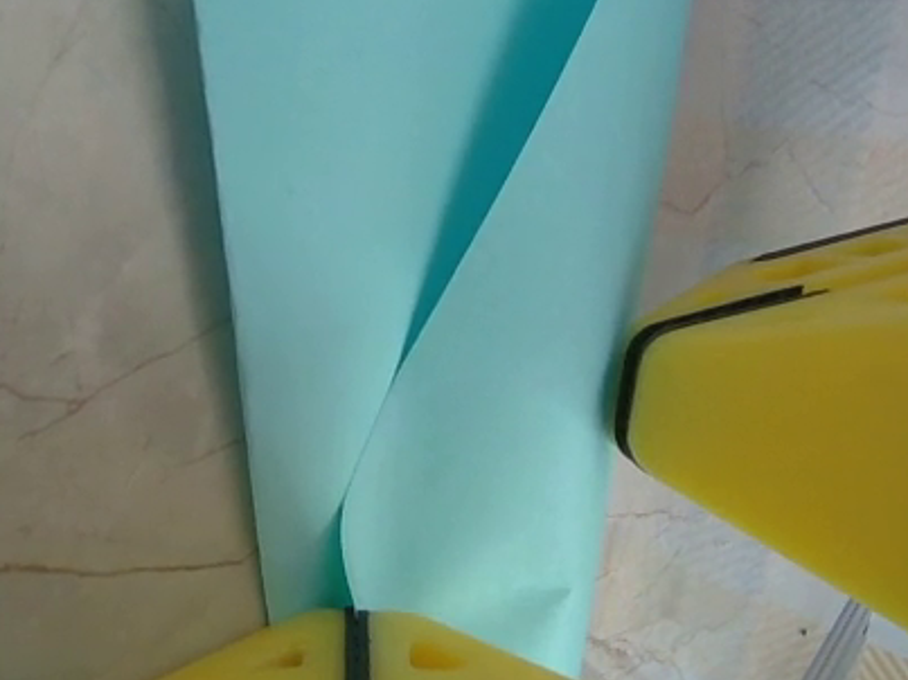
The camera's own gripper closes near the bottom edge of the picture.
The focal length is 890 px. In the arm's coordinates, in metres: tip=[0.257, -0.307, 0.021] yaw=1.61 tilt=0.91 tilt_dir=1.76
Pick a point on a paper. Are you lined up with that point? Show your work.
Paper: pixel (442, 55)
Going straight down, the gripper lands at: (329, 645)
Error right in the image: about 0.011 m
Error up in the image: about 0.061 m
Image right, in the arm's axes = (cos(yaw), sin(yaw)) = (cos(1.61), sin(1.61)) = (-0.039, 0.999)
Image up, in the arm's axes = (-sin(yaw), cos(yaw)) = (-0.999, -0.039)
Move = error right * image right + error up * image up = 0.011 * (-0.039, 0.999) + 0.061 * (-0.999, -0.039) = (-0.061, 0.009) m
Target = tip + move = (0.257, -0.307) + (-0.061, 0.009) = (0.196, -0.298) m
Distance to move = sqrt((-0.061)^2 + 0.009^2) = 0.062 m
Lined up (within 0.02 m)? 0.062 >= 0.02, so no
